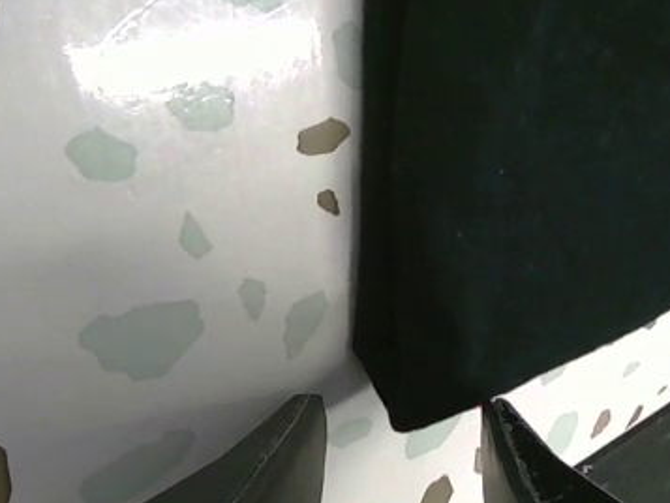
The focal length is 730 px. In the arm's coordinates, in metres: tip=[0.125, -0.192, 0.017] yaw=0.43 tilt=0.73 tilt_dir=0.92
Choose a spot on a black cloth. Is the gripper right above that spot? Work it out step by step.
Black cloth: at (659, 51)
Where the gripper would land: (381, 392)
Error right in the image ≈ 0.076 m
Error up in the image ≈ 0.060 m
Image right, in the arm's axes = (cos(yaw), sin(yaw)) = (cos(0.43), sin(0.43)) = (0.909, 0.417)
Image up, in the arm's axes = (-sin(yaw), cos(yaw)) = (-0.417, 0.909)
Move = error right × image right + error up × image up = 0.076 × (0.909, 0.417) + 0.060 × (-0.417, 0.909) = (0.044, 0.086) m
Goal = tip + move = (0.125, -0.192) + (0.044, 0.086) = (0.169, -0.106) m
Length of the move = √(0.044² + 0.086²) = 0.097 m
Lined up (within 0.02 m)? 0.097 ≥ 0.02, so no
